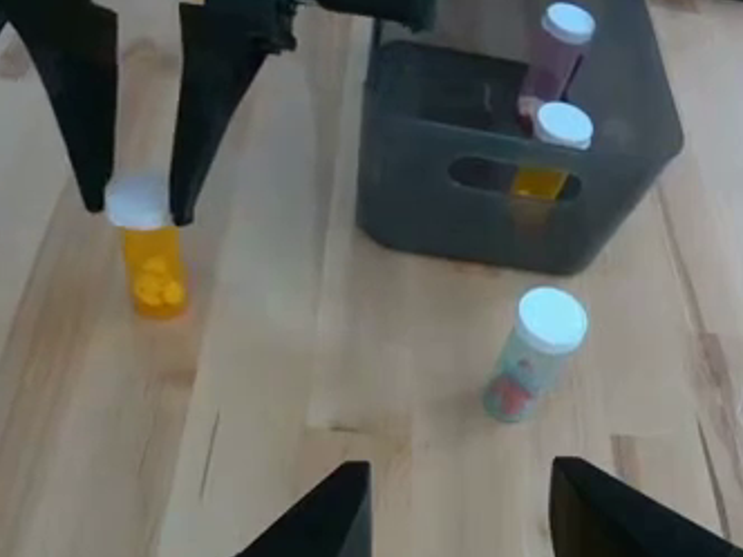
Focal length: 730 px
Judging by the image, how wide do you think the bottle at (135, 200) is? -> about 2.0 cm
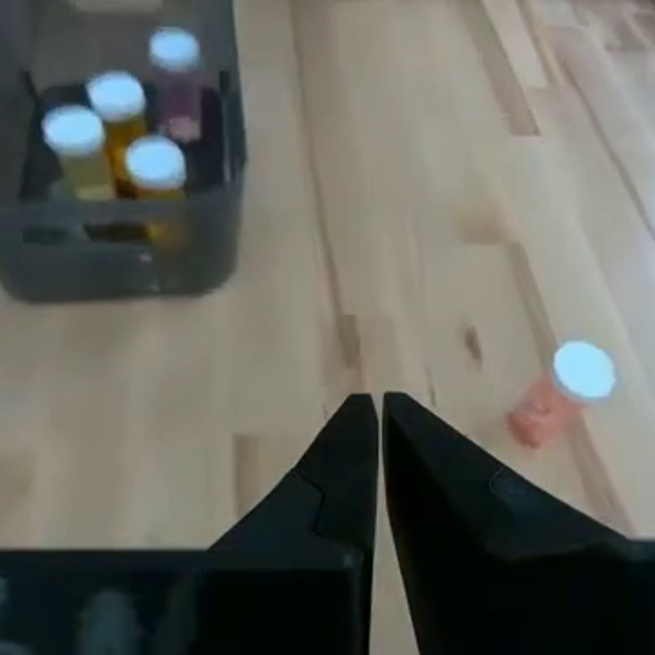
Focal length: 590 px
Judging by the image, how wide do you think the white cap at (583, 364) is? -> about 2.7 cm
